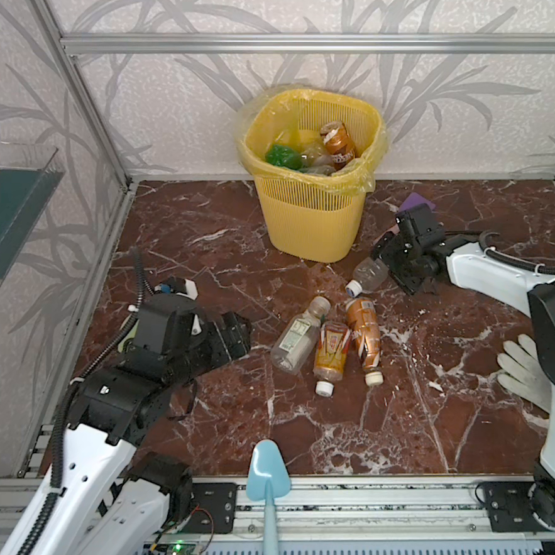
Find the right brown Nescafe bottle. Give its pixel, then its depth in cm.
(340, 146), 101.0 cm
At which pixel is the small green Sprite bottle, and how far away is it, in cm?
(284, 156), 100.2 cm
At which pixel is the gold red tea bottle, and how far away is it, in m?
(332, 345), 0.880 m
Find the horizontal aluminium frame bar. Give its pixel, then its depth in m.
(75, 43), 0.963 m
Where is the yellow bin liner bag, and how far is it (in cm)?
(266, 113), 96.2 cm
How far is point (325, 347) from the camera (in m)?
0.872
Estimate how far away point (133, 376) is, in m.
0.512
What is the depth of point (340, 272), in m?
1.054
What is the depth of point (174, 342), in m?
0.562
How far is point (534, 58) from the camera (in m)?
1.029
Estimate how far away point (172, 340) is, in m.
0.561
